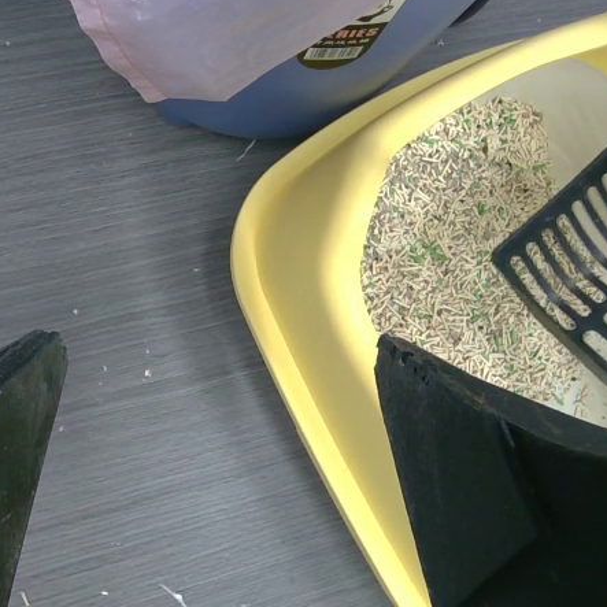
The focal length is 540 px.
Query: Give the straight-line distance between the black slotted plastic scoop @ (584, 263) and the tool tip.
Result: 24.5 centimeters.
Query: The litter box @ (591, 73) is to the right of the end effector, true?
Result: Yes.
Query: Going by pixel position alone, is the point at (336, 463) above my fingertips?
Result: No.
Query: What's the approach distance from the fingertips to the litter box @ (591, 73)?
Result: 20.9 centimeters.
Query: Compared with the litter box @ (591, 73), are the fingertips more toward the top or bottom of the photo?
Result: Bottom.
